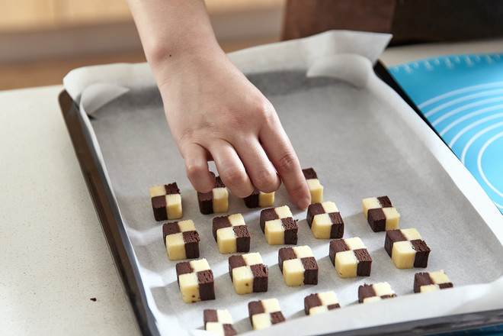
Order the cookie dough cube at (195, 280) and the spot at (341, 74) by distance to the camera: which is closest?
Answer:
The cookie dough cube at (195, 280).
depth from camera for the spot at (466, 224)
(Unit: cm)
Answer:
Roughly 67.6 cm.
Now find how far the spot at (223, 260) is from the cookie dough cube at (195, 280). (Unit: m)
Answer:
Roughly 0.044 m.
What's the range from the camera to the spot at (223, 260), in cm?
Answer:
Roughly 65.9 cm.
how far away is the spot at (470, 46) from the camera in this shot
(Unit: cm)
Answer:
Roughly 88.2 cm.
